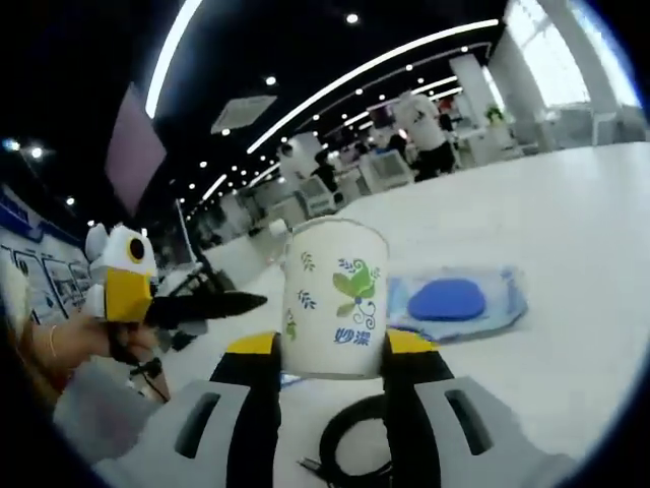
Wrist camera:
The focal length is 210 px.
Prompt: How far is the paper cup @ <334, 298> from the spot at <361, 105>?
Response: About 5.86m.

Prompt: Please report the distance between the lens and the paper cup @ <334, 298>.
Response: About 0.09m.

Prompt: Depth difference? the spot at <209, 201> vs. the spot at <363, 412>.
Response: About 4.49m.

Prompt: Checking: how far is the spot at <237, 102> from my camera right now?
Response: About 2.41m.

Prompt: Distance to the spot at <244, 191> exceeds distance to the spot at <459, 331> by how much?
Response: About 4.65m.

